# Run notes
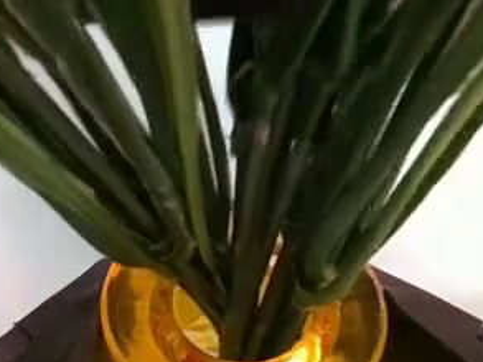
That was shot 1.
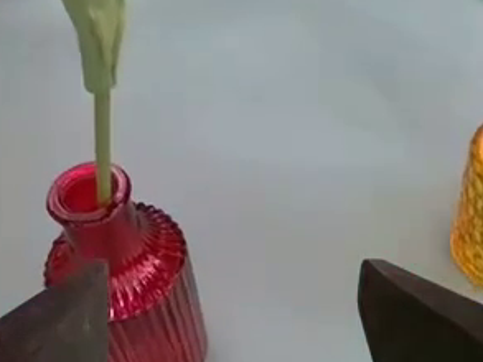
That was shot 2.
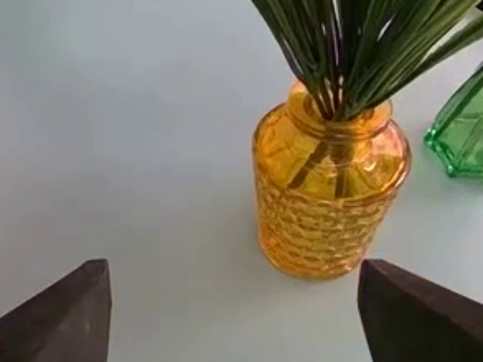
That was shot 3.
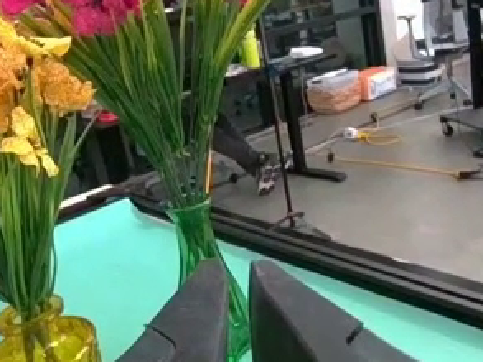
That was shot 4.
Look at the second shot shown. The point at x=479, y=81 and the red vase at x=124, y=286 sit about 32.3 cm from each other.
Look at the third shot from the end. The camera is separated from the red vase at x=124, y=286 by 19.4 cm.
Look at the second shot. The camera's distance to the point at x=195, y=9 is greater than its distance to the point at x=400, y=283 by 40.9 cm.
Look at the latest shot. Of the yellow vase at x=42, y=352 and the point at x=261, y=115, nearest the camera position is the yellow vase at x=42, y=352.
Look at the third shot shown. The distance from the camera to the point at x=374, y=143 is 23.7 cm.
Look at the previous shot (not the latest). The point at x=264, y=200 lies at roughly 26.0 cm from the camera.
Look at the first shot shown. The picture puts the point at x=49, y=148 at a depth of 6.2 cm.
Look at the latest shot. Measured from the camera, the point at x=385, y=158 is 355.2 cm away.
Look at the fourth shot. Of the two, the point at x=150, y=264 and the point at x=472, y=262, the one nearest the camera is the point at x=150, y=264.
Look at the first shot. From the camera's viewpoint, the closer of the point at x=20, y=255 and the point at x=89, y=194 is the point at x=89, y=194.
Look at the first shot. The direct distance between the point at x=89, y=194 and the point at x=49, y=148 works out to 0.8 cm.
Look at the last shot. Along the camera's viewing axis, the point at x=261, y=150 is 366.2 cm out.
